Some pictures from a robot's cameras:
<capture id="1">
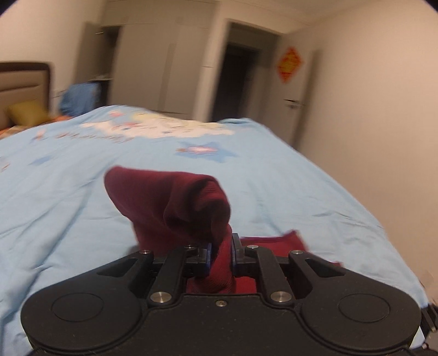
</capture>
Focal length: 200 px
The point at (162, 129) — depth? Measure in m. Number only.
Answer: 1.20
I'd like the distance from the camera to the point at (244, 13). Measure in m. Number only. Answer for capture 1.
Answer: 2.17
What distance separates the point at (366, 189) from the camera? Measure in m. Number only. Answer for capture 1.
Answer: 1.50
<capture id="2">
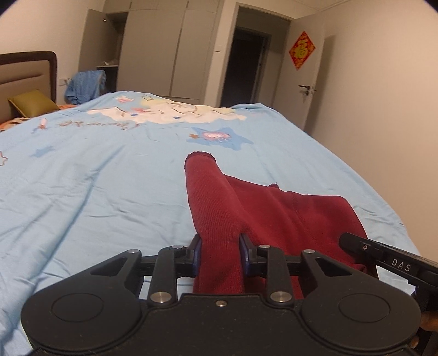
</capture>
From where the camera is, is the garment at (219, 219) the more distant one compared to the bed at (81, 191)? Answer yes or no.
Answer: no
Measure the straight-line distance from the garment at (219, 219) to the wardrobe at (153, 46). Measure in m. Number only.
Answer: 3.00
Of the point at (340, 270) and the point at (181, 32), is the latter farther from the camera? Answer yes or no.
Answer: yes
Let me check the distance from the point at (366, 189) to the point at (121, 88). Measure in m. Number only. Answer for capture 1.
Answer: 3.27
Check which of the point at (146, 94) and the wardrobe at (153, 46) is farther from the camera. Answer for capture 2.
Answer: wardrobe at (153, 46)
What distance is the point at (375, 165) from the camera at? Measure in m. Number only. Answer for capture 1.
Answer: 1.41
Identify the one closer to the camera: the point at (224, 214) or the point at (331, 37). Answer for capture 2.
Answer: point at (224, 214)
